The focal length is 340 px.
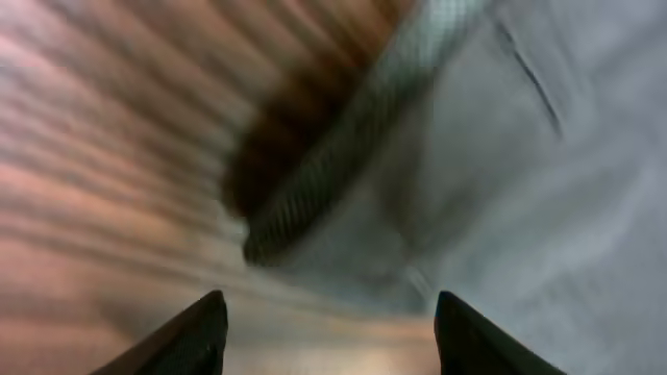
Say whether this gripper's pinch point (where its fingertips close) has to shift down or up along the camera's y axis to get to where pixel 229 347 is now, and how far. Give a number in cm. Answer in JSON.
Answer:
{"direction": "down", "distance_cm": 3.3}

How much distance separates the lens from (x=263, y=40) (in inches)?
2.50

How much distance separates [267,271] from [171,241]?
0.117 ft

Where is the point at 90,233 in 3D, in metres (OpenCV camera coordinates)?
(-0.057, 0.011, 0.078)

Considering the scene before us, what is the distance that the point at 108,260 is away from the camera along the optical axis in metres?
0.085

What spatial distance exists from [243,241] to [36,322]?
58 mm

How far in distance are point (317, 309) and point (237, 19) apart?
0.400 ft

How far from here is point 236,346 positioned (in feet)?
0.469

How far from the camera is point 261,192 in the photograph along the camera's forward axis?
0.294 feet

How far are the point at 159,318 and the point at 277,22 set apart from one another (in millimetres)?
99

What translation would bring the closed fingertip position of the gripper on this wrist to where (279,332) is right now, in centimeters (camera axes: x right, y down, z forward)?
(-2.4, 3.1, 5.5)

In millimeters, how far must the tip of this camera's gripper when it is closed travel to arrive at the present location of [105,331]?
72

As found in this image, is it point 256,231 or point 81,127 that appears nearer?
point 81,127

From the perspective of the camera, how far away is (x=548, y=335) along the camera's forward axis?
0.259 meters

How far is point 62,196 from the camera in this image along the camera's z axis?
69 millimetres

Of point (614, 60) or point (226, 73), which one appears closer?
point (226, 73)

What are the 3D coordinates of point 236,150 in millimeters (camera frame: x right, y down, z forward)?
(-23, -9, 78)

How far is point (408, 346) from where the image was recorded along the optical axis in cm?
24.1

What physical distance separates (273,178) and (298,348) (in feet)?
0.383

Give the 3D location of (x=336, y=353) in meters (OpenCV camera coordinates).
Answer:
(0.001, 0.096, 0.196)

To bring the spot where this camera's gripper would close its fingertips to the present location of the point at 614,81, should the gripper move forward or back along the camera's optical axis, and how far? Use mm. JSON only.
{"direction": "forward", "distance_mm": 22}

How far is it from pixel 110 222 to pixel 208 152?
0.029m

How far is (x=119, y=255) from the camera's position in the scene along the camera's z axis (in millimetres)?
86

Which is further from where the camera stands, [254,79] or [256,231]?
[256,231]

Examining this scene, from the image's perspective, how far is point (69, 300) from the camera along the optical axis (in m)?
0.089

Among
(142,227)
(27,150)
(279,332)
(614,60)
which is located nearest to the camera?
(27,150)

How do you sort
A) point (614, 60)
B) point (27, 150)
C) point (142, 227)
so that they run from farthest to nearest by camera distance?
point (614, 60), point (142, 227), point (27, 150)
